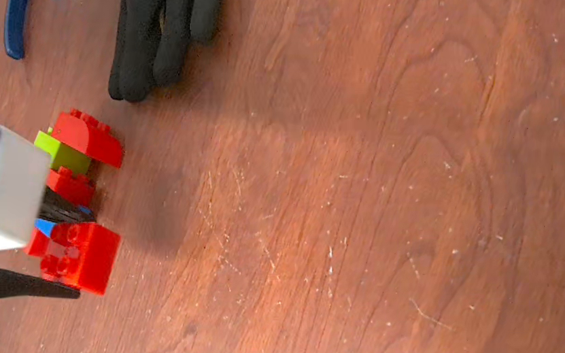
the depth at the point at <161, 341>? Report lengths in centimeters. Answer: Seen from the camera, the point at <161, 341> lies at a depth of 26.1 centimeters.
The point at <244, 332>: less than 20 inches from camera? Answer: Yep.
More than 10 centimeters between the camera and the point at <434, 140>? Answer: Yep.
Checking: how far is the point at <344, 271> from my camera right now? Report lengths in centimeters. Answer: The depth of the point at <344, 271> is 22.5 centimeters.
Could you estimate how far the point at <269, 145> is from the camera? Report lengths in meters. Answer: The camera is separated from the point at <269, 145> by 0.265 meters.
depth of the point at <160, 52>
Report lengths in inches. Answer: The camera is separated from the point at <160, 52> by 11.9 inches.
